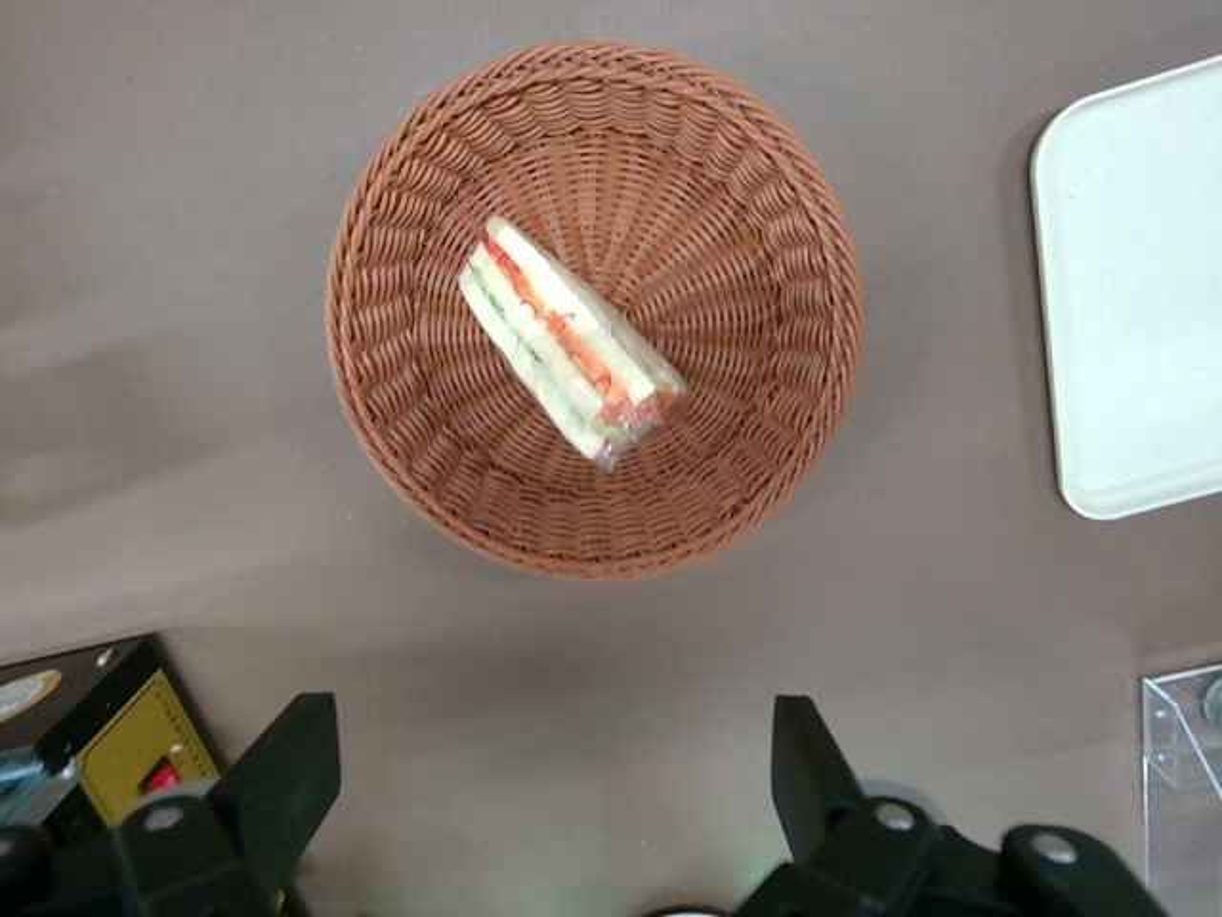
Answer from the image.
Measure how far the sandwich located at 569,344 and the tray located at 1137,289 are from each other. Give it in centimetres. Leave out the unit.
35.6
Before I do anything, I need to know how wide the basket located at 411,459 is. Give it in centimetres. Leave out the unit.
28.8
Can you tell me which is farther away, the sandwich located at 569,344 or the tray located at 1137,289?
tray
Along the viewing direction, how far away is the basket located at 411,459 (centimetres)? Leave out the unit.
44.0
